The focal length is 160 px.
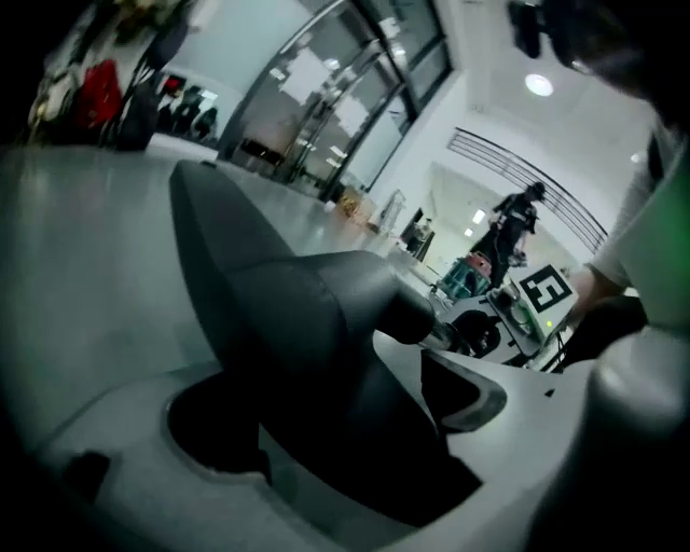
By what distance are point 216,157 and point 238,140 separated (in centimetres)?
30.4

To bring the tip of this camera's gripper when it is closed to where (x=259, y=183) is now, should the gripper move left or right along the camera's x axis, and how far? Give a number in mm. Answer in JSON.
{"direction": "left", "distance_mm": 757}

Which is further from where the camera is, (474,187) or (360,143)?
(474,187)

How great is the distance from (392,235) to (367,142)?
286.1cm

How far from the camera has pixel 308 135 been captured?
1.734 meters

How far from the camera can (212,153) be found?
3.705 feet

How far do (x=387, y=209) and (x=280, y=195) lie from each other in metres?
2.998

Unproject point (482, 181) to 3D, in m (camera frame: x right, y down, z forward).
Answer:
(3.305, -2.248, 2.967)

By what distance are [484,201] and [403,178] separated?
2.424 meters

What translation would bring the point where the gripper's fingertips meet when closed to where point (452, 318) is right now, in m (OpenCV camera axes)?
(0.147, 0.013, 0.101)

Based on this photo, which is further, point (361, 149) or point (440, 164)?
point (440, 164)

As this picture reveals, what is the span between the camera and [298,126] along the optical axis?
1.564m

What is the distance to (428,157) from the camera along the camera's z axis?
11.066 feet

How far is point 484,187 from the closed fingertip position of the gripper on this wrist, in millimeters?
4906

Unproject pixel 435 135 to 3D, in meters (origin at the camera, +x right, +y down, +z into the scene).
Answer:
(2.081, -3.268, 2.865)

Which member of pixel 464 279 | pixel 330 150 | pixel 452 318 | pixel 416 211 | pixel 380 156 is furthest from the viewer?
pixel 416 211

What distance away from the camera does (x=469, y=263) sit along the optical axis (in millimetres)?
1024

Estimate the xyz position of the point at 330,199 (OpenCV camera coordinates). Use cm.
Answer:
(-29.2, -134.6, 280.9)

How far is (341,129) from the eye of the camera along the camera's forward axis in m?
1.942

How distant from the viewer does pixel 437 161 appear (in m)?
3.483

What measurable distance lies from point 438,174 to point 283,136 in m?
4.532

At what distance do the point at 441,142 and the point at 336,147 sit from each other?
3262 millimetres

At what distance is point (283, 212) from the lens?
788 mm

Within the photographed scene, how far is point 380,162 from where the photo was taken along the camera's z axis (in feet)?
9.769

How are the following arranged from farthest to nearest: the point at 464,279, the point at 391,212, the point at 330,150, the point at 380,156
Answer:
the point at 391,212
the point at 380,156
the point at 330,150
the point at 464,279

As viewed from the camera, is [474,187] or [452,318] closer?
[452,318]
